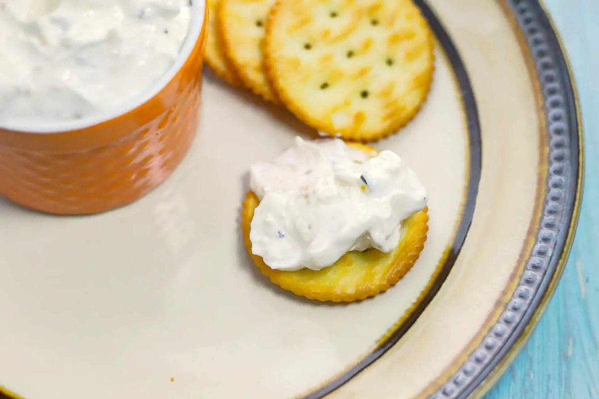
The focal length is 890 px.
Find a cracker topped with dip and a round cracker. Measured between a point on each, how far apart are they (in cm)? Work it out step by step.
Cracker topped with dip: pixel (335, 220), depth: about 22.3 cm
Round cracker: pixel (350, 265), depth: about 23.3 cm
Offset in the image plane: about 1.3 cm
Depth offset = 23.3 - 22.3 = 1.0 cm
Straight-line distance = sqrt(offset in the image plane^2 + depth offset^2) = sqrt(1.3^2 + 1.0^2) = 1.6 cm
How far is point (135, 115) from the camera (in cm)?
19.8
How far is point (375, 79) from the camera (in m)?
0.251
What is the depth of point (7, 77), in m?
0.189
